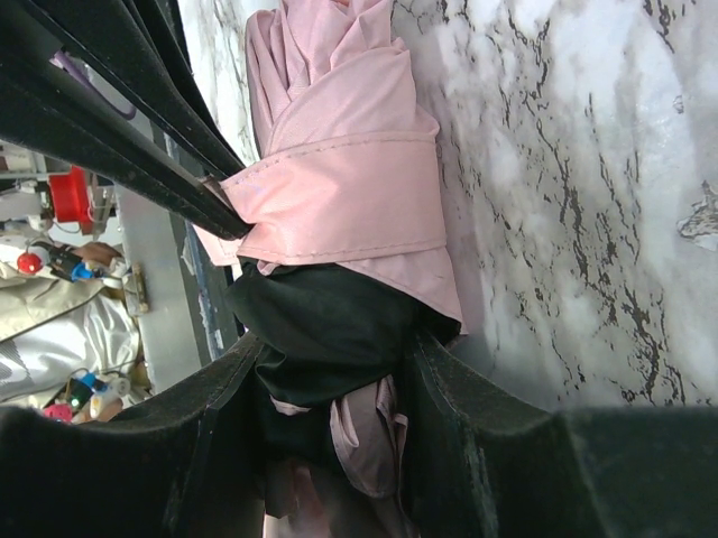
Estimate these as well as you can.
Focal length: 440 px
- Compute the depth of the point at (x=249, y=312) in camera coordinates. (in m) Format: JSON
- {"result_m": 0.105}
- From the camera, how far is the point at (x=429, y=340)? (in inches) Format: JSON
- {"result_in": 4.5}
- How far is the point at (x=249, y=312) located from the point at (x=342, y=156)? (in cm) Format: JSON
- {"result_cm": 4.3}
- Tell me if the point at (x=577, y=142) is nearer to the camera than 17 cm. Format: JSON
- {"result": true}
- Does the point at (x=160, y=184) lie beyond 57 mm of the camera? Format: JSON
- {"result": true}
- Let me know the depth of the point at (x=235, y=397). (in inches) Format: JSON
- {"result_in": 3.2}
